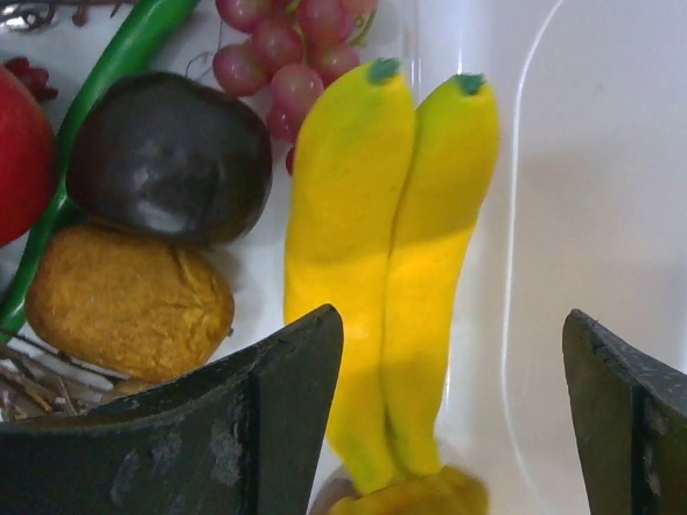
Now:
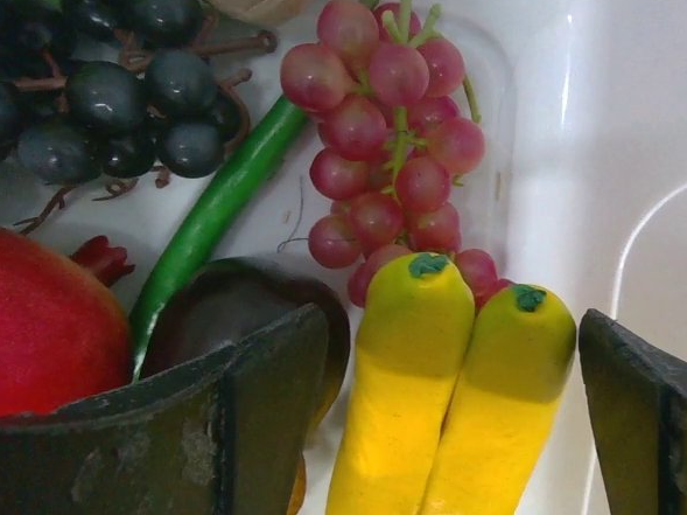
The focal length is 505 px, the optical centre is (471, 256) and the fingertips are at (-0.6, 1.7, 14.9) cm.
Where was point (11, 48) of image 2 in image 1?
out of view
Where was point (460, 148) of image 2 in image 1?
out of view
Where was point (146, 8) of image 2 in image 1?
out of view
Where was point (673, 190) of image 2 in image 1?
[556, 3]
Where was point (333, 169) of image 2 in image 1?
out of view
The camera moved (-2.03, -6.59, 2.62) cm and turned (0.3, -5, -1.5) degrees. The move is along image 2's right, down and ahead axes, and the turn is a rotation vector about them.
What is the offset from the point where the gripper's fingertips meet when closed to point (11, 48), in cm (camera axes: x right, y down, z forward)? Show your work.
Match in image 1: out of view, so can't triangulate
Estimated depth ≈ 13.4 cm
Right of the camera ≈ -12.4 cm
Down from the camera ≈ -5.6 cm
From the fingertips = (right, down, depth) − fingertips = (-12.4, -5.6, 13.4) − (-0.6, 1.7, 14.9) = (-11.8, -7.3, -1.5) cm
If I closed now, would that point be between the fingertips? no
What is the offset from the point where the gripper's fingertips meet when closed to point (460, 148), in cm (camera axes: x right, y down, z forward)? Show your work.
Match in image 1: out of view, so can't triangulate
Estimated depth ≈ 16.2 cm
Right of the camera = (x − centre x) × depth / focal length = (460 − 471) × 16.2 / 505 = -0.4 cm
Down from the camera = (y − centre y) × depth / focal length = (148 − 256) × 16.2 / 505 = -3.5 cm
From the fingertips = (right, down, depth) − fingertips = (-0.4, -3.5, 16.2) − (-0.6, 1.7, 14.9) = (0.2, -5.2, 1.3) cm
If I closed now, would that point be between the fingertips? no
